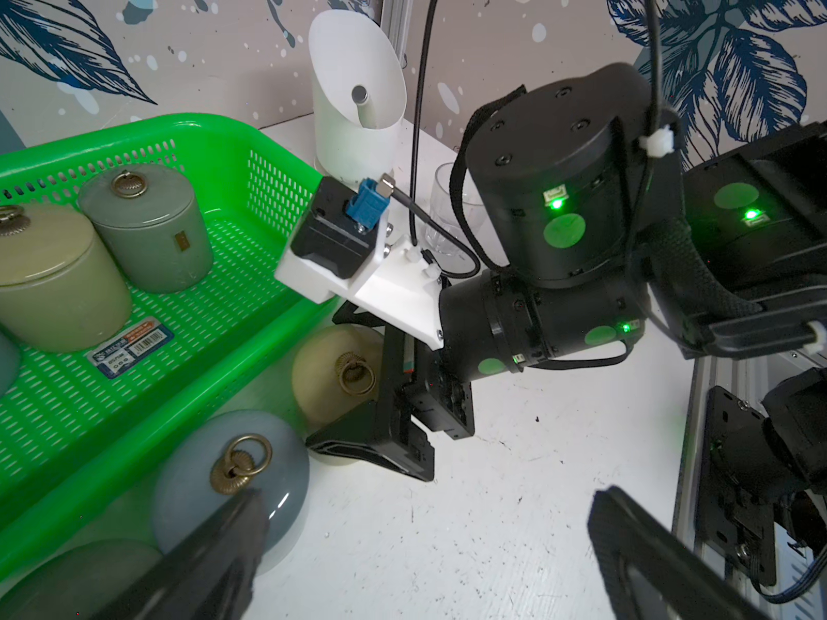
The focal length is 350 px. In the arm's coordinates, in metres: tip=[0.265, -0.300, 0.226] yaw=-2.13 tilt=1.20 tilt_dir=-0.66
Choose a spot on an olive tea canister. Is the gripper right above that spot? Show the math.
Olive tea canister: at (25, 257)
Where the gripper would land: (360, 581)
Offset right in the image ≈ -0.253 m
Offset up in the image ≈ 0.153 m
Image right, in the arm's axes = (cos(yaw), sin(yaw)) = (cos(-2.13), sin(-2.13)) = (-0.531, -0.848)
Image up, in the arm's axes = (-sin(yaw), cos(yaw)) = (0.848, -0.531)
Move = offset right × image right + offset up × image up = -0.253 × (-0.531, -0.848) + 0.153 × (0.848, -0.531) = (0.264, 0.133) m
Goal = tip + move = (0.265, -0.300) + (0.264, 0.133) = (0.529, -0.167) m
Distance to move = √(0.264² + 0.133²) = 0.296 m
Lined up (within 0.02 m)? 0.296 ≥ 0.02, so no
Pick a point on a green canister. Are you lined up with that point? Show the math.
Green canister: at (138, 203)
Where the gripper would land: (360, 581)
Offset right in the image ≈ -0.217 m
Offset up in the image ≈ 0.222 m
Image right, in the arm's axes = (cos(yaw), sin(yaw)) = (cos(-2.13), sin(-2.13)) = (-0.531, -0.848)
Image up, in the arm's axes = (-sin(yaw), cos(yaw)) = (0.848, -0.531)
Move = offset right × image right + offset up × image up = -0.217 × (-0.531, -0.848) + 0.222 × (0.848, -0.531) = (0.303, 0.066) m
Goal = tip + move = (0.265, -0.300) + (0.303, 0.066) = (0.568, -0.234) m
Distance to move = √(0.303² + 0.066²) = 0.310 m
Lined up (within 0.02 m)? 0.310 ≥ 0.02, so no
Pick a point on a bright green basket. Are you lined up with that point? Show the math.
Bright green basket: at (39, 461)
Where the gripper would land: (360, 581)
Offset right in the image ≈ -0.233 m
Offset up in the image ≈ 0.059 m
Image right, in the arm's axes = (cos(yaw), sin(yaw)) = (cos(-2.13), sin(-2.13)) = (-0.531, -0.848)
Image up, in the arm's axes = (-sin(yaw), cos(yaw)) = (0.848, -0.531)
Move = offset right × image right + offset up × image up = -0.233 × (-0.531, -0.848) + 0.059 × (0.848, -0.531) = (0.174, 0.166) m
Goal = tip + move = (0.265, -0.300) + (0.174, 0.166) = (0.439, -0.134) m
Distance to move = √(0.174² + 0.166²) = 0.240 m
Lined up (within 0.02 m)? 0.240 ≥ 0.02, so no
